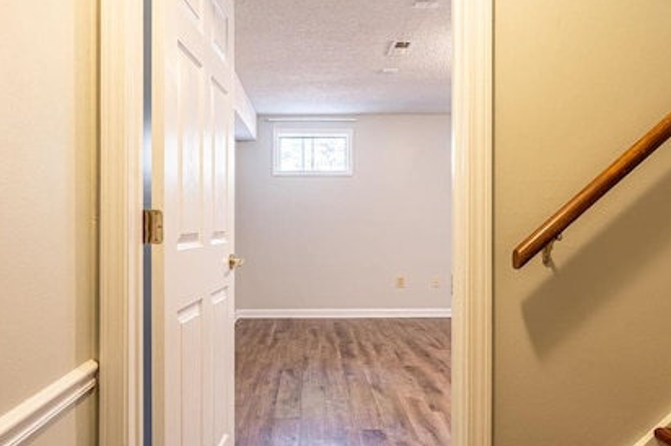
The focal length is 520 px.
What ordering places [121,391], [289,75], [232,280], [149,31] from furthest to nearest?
[289,75] → [232,280] → [149,31] → [121,391]

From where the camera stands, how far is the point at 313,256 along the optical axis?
617 centimetres

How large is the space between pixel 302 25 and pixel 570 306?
2632mm

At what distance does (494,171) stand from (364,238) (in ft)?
16.0

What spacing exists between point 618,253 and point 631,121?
0.33 meters

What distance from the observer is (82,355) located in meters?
1.15

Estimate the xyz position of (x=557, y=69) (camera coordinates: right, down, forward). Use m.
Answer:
(0.56, -0.38, 1.30)

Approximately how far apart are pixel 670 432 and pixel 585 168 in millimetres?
686

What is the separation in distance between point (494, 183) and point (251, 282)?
512 centimetres

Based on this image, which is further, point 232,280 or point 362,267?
point 362,267

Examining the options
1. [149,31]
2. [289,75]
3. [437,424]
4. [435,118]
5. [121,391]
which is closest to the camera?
[121,391]

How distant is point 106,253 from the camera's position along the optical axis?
3.92ft

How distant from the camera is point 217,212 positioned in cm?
190

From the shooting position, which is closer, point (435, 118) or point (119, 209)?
point (119, 209)

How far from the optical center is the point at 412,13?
3.14 meters

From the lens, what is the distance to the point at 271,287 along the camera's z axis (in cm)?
617

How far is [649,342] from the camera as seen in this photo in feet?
4.22

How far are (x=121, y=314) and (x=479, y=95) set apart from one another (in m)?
1.00

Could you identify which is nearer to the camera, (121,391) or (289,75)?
(121,391)

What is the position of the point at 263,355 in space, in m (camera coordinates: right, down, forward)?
(-0.61, 1.13, 4.39)

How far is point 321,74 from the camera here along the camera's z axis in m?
4.45

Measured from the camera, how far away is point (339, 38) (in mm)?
3567

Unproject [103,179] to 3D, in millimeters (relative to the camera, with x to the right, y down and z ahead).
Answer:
(-526, -97, 1193)
